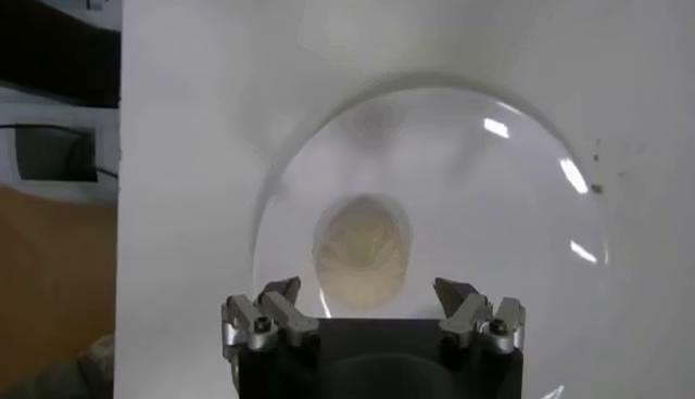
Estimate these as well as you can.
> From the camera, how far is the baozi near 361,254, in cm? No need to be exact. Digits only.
28
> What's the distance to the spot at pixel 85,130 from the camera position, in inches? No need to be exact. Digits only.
31
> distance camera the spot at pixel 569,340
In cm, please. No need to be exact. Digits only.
33
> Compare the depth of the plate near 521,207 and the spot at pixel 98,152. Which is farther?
spot at pixel 98,152
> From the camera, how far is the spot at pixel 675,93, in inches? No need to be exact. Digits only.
14
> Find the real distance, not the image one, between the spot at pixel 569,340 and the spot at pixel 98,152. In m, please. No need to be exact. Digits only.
0.92
